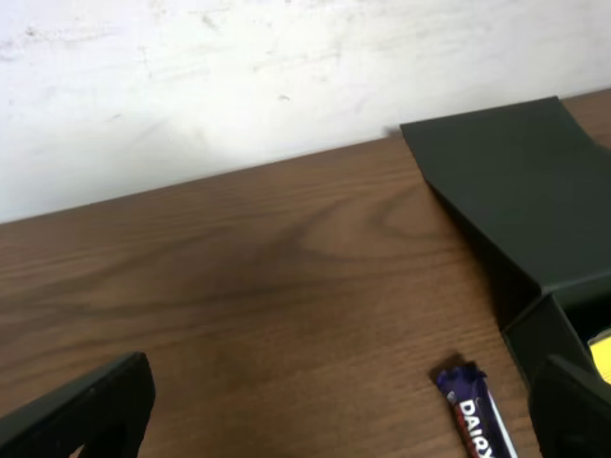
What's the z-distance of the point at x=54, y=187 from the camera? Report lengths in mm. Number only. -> 423
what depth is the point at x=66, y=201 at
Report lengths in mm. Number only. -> 436
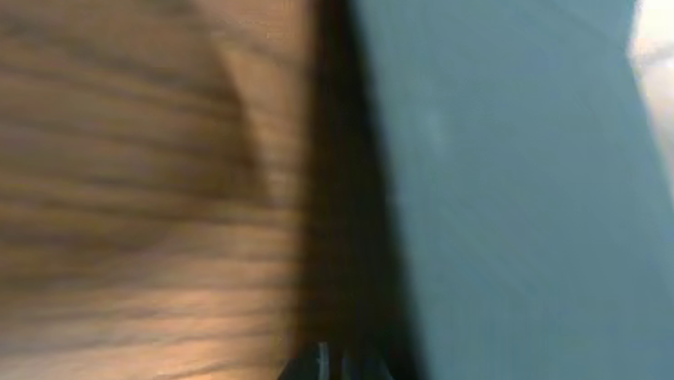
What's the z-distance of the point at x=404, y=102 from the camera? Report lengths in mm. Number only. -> 142
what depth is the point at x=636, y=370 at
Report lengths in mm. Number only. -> 188
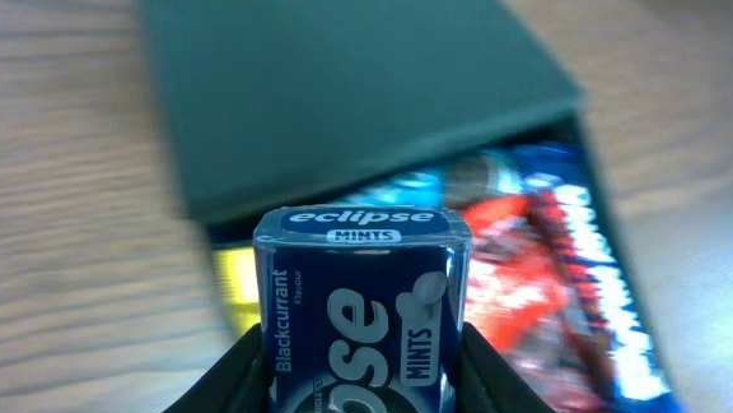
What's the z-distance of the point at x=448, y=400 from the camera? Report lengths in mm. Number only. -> 75
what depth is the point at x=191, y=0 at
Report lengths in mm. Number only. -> 197
